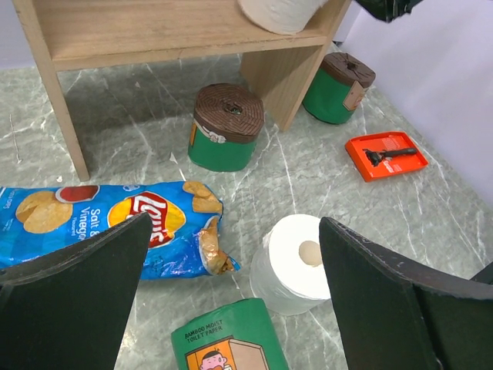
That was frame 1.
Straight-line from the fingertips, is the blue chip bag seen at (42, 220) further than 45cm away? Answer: No
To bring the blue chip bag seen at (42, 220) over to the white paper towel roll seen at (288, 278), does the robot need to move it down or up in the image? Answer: Down
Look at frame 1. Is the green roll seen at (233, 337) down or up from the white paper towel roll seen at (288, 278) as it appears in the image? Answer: Down
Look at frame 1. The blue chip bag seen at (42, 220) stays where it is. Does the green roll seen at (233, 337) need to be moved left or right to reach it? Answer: Left
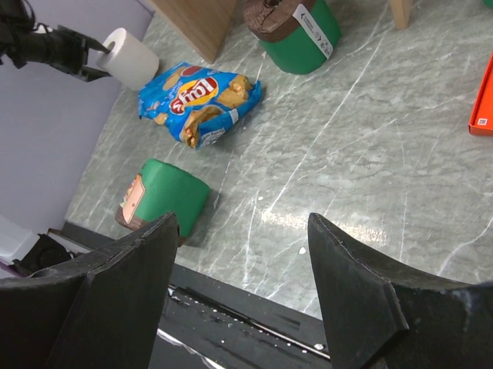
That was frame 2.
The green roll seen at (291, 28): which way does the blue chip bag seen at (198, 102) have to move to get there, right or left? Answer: Right
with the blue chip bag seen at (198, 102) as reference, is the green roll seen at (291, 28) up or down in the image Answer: Up
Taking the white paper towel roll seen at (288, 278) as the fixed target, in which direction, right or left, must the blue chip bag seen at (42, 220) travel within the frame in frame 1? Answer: Right
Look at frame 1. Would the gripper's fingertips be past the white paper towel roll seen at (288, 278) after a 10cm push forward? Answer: Yes
